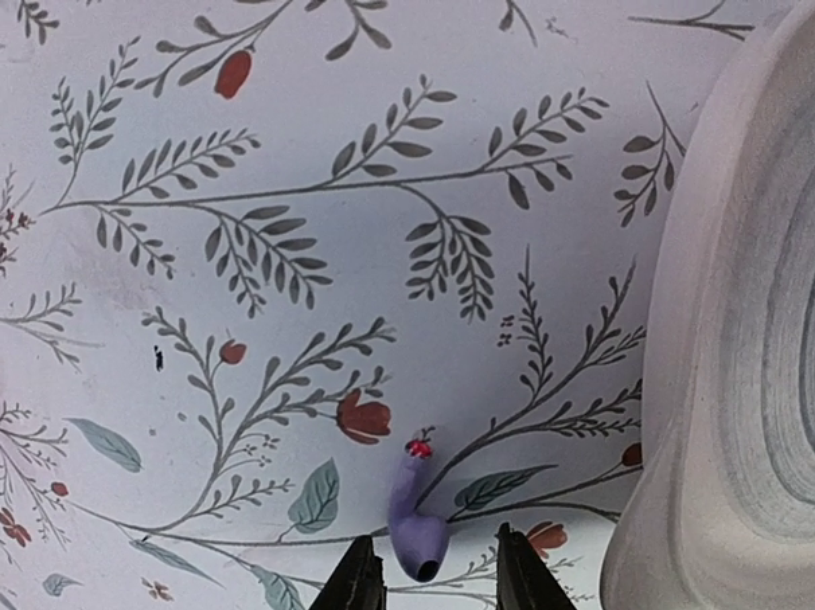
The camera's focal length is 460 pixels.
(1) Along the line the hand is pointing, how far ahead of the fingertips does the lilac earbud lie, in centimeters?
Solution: About 0.8 centimetres.
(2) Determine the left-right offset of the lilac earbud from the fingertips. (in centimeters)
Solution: Left: 0.4 centimetres.
